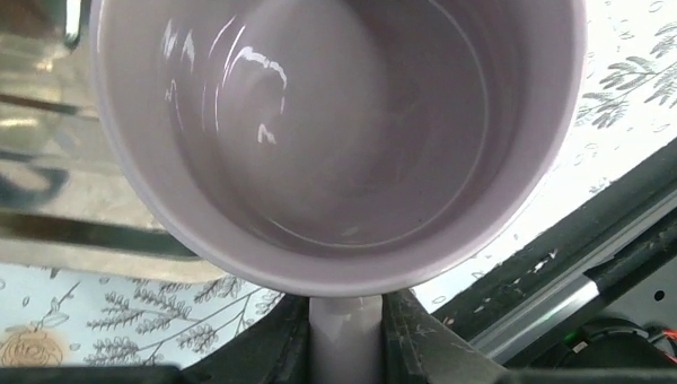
[INFO] the spot at (389,17) or the spot at (650,167) in front: the spot at (389,17)
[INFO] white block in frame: no
